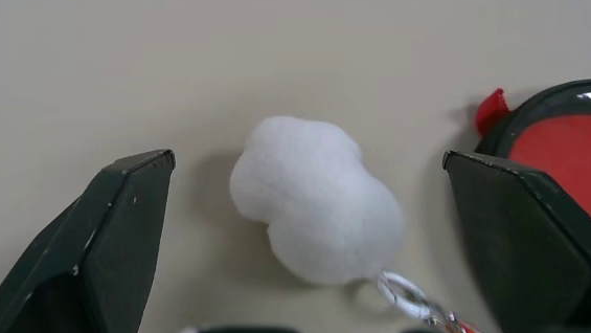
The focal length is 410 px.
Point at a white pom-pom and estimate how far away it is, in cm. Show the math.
Position in the image: (316, 197)
Endpoints: (255, 127), (379, 275)
Apparent size = √((379 - 255)² + (275 - 127)²) = 193 px
Real size ≈ 5.8 cm
Depth = focal length × real size / apparent size = 410 × 5.8 / 193 = 12.3 cm
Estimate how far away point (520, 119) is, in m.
0.16
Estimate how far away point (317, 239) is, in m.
0.12
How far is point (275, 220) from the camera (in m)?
0.12
